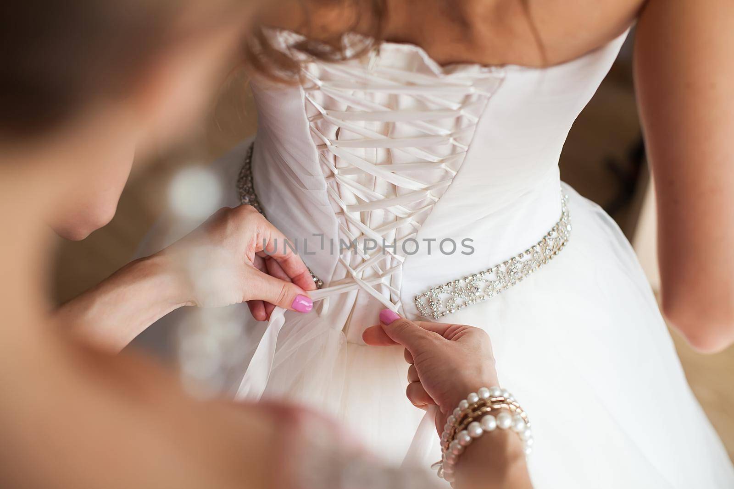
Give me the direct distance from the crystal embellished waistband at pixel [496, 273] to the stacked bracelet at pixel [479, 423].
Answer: 190 mm.
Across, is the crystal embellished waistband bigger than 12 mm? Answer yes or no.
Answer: Yes.
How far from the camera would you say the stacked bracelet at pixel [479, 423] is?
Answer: 499 mm.
